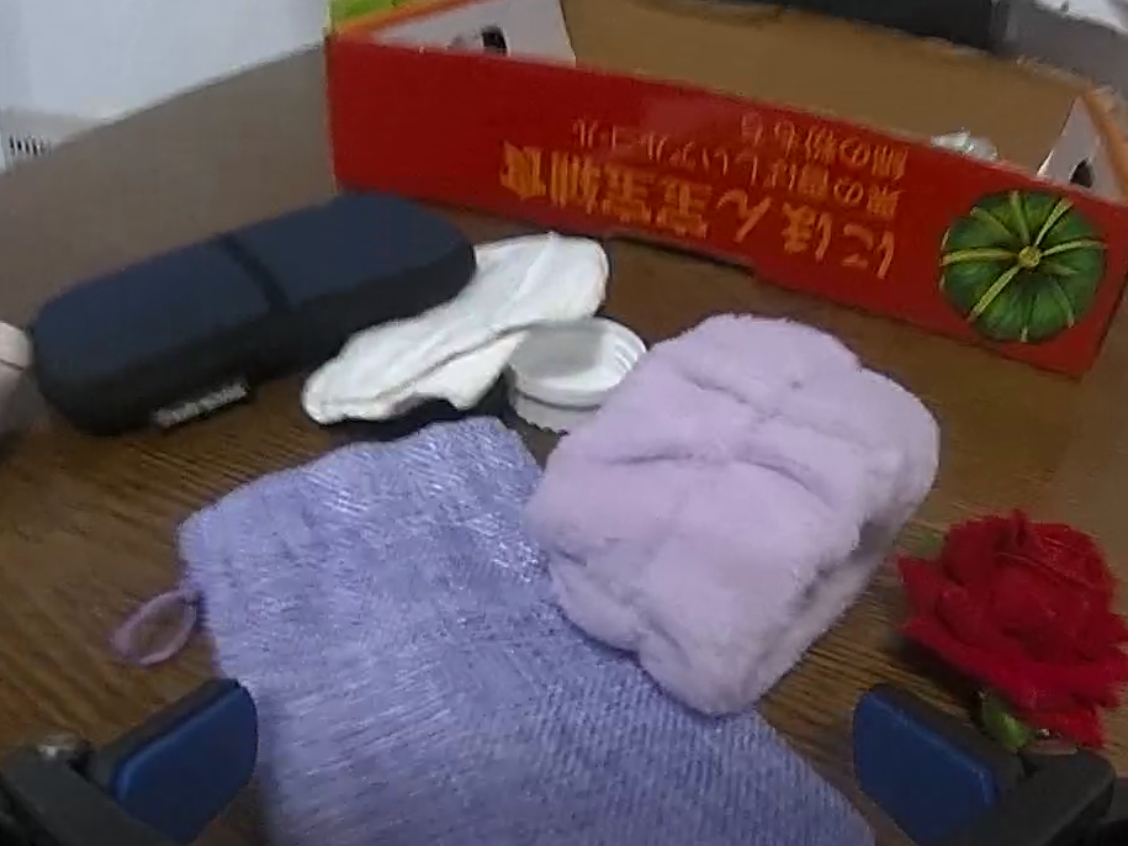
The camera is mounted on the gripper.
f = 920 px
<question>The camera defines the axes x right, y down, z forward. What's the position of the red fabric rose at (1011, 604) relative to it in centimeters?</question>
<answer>[9.2, 2.7, 17.0]</answer>
